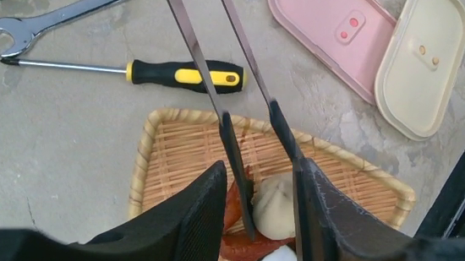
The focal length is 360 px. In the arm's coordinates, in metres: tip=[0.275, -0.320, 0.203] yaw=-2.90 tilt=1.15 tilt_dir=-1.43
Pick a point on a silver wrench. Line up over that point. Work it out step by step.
Silver wrench: at (24, 29)
Spot straight below the gripper: (223, 191)
Gap right in the image ~ -0.175 m
Gap up in the image ~ 0.129 m
Image right, in the arm's axes = (cos(yaw), sin(yaw)) = (cos(-2.90), sin(-2.90)) = (-0.971, -0.239)
Image up, in the arm's axes = (-sin(yaw), cos(yaw)) = (0.239, -0.971)
Move = gap right * image right + gap up * image up = -0.175 * (-0.971, -0.239) + 0.129 * (0.239, -0.971) = (0.201, -0.083) m
New position = tip + move = (0.275, -0.320) + (0.201, -0.083) = (0.476, -0.403) m
Length of the move = sqrt(0.201**2 + (-0.083)**2) = 0.217 m
Lined up before moving (within 0.02 m)? 0.217 >= 0.02, so no
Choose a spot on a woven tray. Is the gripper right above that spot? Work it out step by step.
Woven tray: at (180, 148)
Spot straight below the gripper: (223, 191)
Gap right in the image ~ -0.038 m
Gap up in the image ~ 0.032 m
Image right, in the arm's axes = (cos(yaw), sin(yaw)) = (cos(-2.90), sin(-2.90)) = (-0.971, -0.239)
Image up, in the arm's axes = (-sin(yaw), cos(yaw)) = (0.239, -0.971)
Move = gap right * image right + gap up * image up = -0.038 * (-0.971, -0.239) + 0.032 * (0.239, -0.971) = (0.045, -0.022) m
New position = tip + move = (0.275, -0.320) + (0.045, -0.022) = (0.320, -0.342) m
Length of the move = sqrt(0.045**2 + (-0.022)**2) = 0.050 m
Lined up (within 0.02 m)? 0.050 >= 0.02, so no
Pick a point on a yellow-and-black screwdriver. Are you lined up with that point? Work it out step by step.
Yellow-and-black screwdriver: at (167, 73)
Spot straight below the gripper: (223, 191)
Gap right in the image ~ -0.055 m
Gap up in the image ~ 0.096 m
Image right, in the arm's axes = (cos(yaw), sin(yaw)) = (cos(-2.90), sin(-2.90)) = (-0.971, -0.239)
Image up, in the arm's axes = (-sin(yaw), cos(yaw)) = (0.239, -0.971)
Move = gap right * image right + gap up * image up = -0.055 * (-0.971, -0.239) + 0.096 * (0.239, -0.971) = (0.076, -0.080) m
New position = tip + move = (0.275, -0.320) + (0.076, -0.080) = (0.351, -0.400) m
Length of the move = sqrt(0.076**2 + (-0.080)**2) = 0.110 m
Lined up (within 0.02 m)? 0.110 >= 0.02, so no
